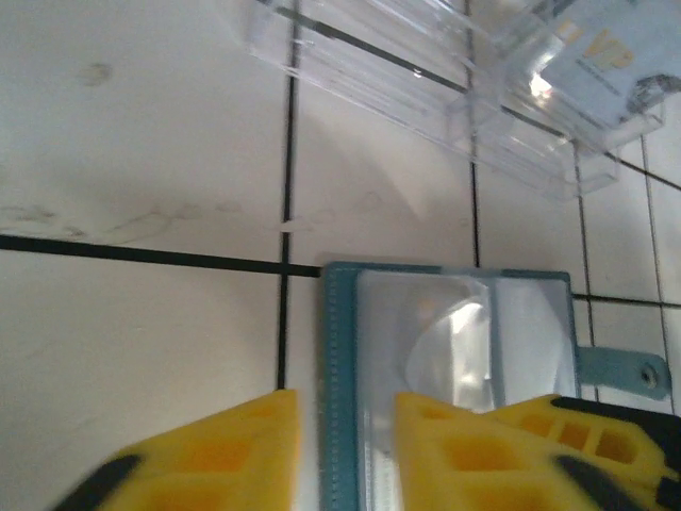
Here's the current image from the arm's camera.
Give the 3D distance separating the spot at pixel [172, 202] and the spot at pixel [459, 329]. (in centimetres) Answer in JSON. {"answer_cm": 12.1}
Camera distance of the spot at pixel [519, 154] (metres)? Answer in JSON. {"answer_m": 0.229}
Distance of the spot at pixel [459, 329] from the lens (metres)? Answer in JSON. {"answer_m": 0.175}
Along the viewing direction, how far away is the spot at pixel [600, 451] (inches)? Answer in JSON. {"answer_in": 5.0}
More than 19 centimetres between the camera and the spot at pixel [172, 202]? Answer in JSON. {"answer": false}
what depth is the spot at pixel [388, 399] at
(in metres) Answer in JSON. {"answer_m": 0.153}
